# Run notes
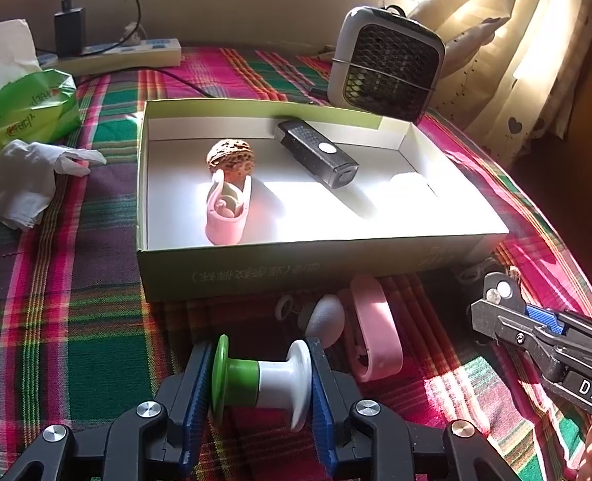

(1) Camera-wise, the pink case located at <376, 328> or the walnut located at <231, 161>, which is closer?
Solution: The pink case
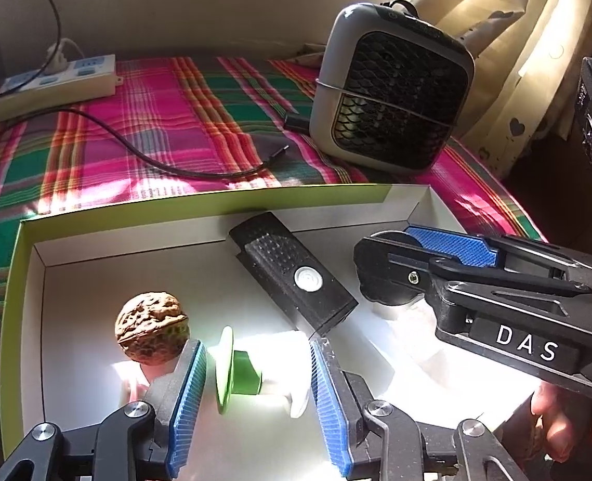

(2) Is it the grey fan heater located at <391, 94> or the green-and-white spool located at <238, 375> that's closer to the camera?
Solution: The green-and-white spool
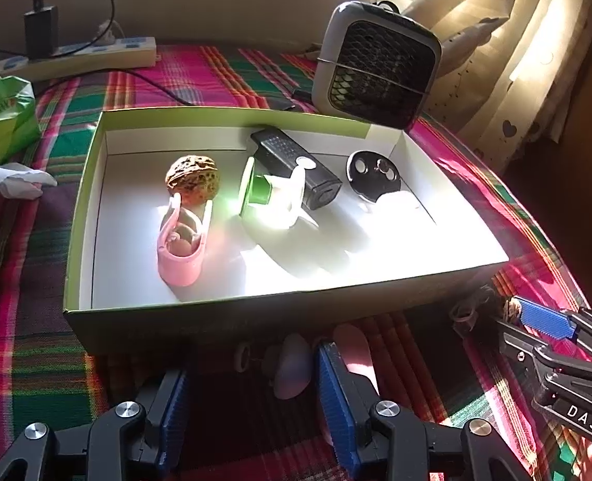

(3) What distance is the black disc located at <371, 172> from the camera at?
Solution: 22.6 cm
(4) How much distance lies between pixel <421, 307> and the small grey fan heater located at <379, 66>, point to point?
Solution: 22.5 cm
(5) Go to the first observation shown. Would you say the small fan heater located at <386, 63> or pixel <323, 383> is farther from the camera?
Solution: The small fan heater located at <386, 63>
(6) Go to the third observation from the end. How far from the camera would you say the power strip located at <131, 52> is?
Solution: 31.6 cm
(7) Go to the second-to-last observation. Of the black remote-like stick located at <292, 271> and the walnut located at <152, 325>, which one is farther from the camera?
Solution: The black remote-like stick
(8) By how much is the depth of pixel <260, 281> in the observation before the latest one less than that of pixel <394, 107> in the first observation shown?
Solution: 17.6 cm
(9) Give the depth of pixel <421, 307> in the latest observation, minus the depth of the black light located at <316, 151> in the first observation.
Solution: -4.2 cm
